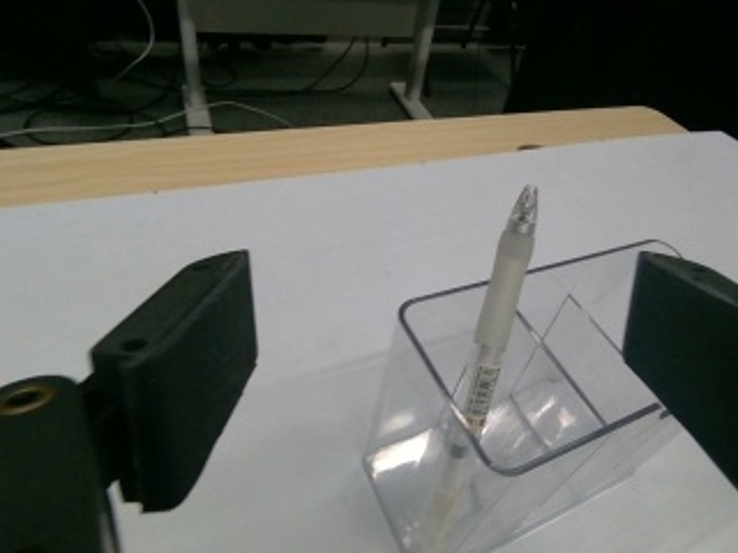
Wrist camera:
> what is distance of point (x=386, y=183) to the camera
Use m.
Roughly 0.38 m.
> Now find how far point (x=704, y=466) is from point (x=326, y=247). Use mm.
Roughly 244 mm.
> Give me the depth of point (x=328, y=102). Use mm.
Roughly 1748 mm.
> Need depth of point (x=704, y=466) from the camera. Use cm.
Roughly 24 cm.
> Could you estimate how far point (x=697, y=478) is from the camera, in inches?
Roughly 9 in.
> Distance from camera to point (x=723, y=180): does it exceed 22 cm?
Yes.
